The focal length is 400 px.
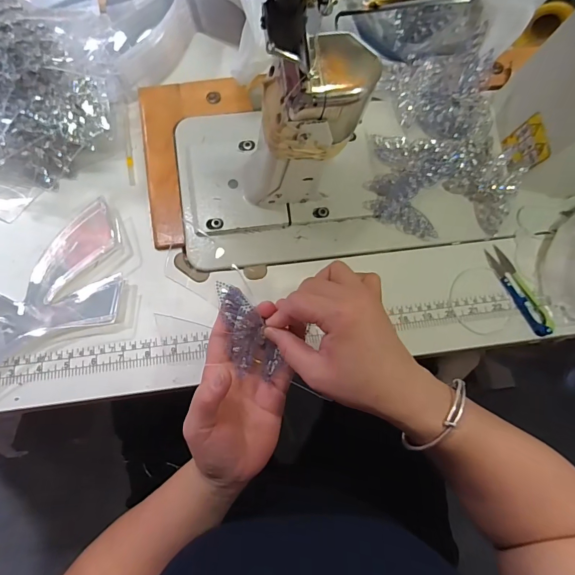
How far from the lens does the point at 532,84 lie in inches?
16.47

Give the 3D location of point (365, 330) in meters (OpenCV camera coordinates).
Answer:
(0.052, 0.029, 0.271)

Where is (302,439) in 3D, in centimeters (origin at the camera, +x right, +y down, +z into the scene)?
(2.1, 22.5, 58.4)

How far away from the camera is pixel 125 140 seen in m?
0.450

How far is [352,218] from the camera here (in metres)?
0.436

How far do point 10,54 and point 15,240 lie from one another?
0.175m

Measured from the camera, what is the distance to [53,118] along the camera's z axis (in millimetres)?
378

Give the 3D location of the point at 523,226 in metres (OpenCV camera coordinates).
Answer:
(0.261, -0.068, 0.460)

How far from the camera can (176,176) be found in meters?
0.428

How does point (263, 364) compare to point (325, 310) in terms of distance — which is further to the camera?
point (263, 364)

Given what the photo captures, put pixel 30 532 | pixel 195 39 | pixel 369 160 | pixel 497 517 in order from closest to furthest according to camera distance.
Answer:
pixel 497 517, pixel 369 160, pixel 195 39, pixel 30 532

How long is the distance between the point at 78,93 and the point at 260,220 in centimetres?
22.4

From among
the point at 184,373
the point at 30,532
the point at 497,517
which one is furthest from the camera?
the point at 30,532

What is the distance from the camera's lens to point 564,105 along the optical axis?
38.7cm

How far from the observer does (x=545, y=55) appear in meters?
0.399

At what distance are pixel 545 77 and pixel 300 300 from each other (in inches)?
13.36

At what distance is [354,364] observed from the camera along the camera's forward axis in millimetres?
269

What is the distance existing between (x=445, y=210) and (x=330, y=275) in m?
0.237

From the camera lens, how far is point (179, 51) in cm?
49.4

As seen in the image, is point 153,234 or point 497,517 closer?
point 497,517

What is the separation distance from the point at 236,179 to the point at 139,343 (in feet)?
0.648

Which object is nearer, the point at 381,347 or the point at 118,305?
the point at 381,347

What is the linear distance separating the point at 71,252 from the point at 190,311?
135mm
